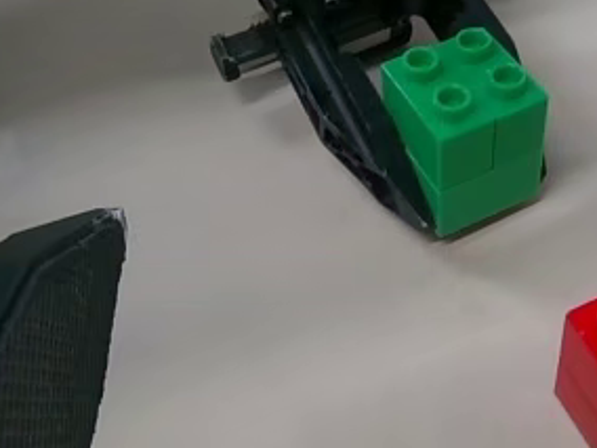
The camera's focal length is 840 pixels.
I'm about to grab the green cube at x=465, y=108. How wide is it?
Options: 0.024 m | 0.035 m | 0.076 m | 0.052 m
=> 0.035 m
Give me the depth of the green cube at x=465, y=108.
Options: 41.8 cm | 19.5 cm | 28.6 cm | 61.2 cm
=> 19.5 cm
